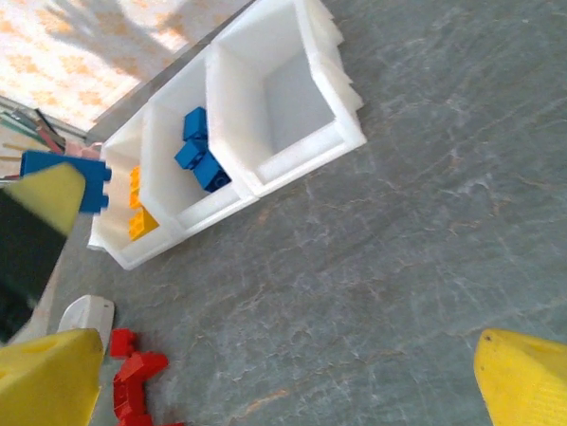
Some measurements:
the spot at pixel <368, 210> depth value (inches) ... 12.3
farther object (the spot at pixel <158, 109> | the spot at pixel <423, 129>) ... spot at pixel <158, 109>
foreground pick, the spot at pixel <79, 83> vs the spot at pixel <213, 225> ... spot at pixel <213, 225>
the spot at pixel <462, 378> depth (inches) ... 9.3
